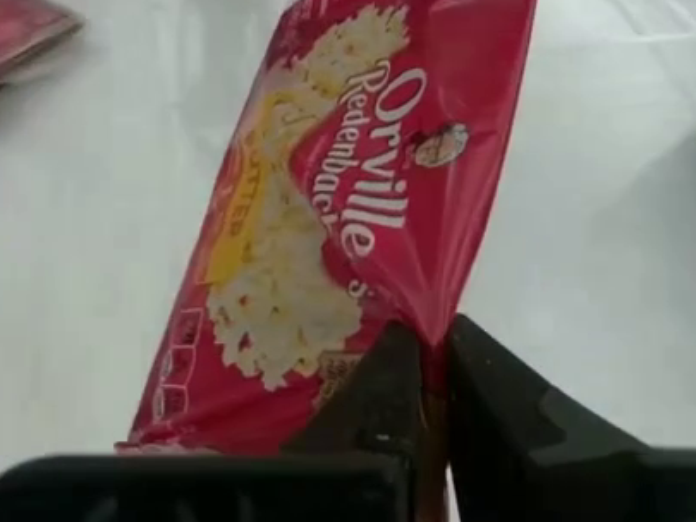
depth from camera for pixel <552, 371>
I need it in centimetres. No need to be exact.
19
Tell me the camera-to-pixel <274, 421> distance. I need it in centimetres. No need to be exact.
11
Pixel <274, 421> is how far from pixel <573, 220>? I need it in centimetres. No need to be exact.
16
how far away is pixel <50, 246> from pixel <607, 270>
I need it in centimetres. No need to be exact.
20
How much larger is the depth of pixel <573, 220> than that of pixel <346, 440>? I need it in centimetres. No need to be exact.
16
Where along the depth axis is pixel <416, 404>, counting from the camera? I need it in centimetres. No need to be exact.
7
